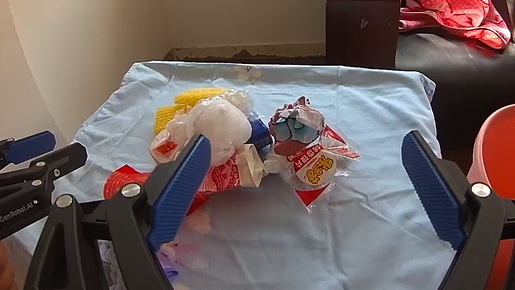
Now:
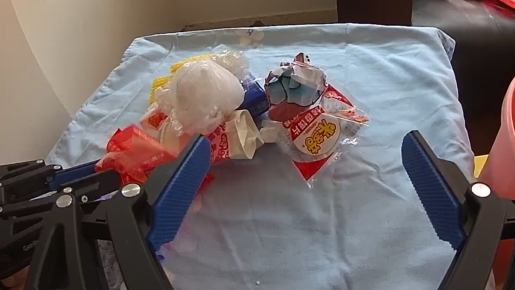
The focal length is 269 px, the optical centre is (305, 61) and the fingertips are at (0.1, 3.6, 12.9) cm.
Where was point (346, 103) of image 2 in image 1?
[339, 140]
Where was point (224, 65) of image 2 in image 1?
[233, 103]
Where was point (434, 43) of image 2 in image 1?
[417, 87]
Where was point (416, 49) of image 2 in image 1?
[400, 92]
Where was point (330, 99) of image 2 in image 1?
[326, 137]
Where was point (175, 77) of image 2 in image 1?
[191, 112]
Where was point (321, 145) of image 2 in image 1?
[320, 176]
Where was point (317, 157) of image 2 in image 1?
[316, 186]
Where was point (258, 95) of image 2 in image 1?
[262, 131]
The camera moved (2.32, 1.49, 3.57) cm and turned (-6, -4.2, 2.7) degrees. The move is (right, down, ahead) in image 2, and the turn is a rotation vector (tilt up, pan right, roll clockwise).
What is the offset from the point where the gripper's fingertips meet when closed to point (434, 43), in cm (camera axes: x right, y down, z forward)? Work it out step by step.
Match in image 1: (417, 87)
Lens distortion: too large to triangulate
Depth by eye ≈ 32.9 cm
Right of the camera ≈ 17.2 cm
Down from the camera ≈ -2.4 cm
From the fingertips = (right, down, depth) - fingertips = (17.2, -2.4, 32.9) - (0.1, 3.6, 12.9) = (17.1, -6.0, 20.0) cm
Would closing now pinch that exact spot? no
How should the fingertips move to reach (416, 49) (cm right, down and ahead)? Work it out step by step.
Match in image 1: (400, 92)
Lens distortion: too large to triangulate
Depth by eye ≈ 32.9 cm
Right of the camera ≈ 14.3 cm
Down from the camera ≈ -1.5 cm
From the fingertips = (right, down, depth) - fingertips = (14.3, -1.5, 32.9) - (0.1, 3.6, 12.9) = (14.2, -5.1, 20.0) cm
Would closing now pinch that exact spot? no
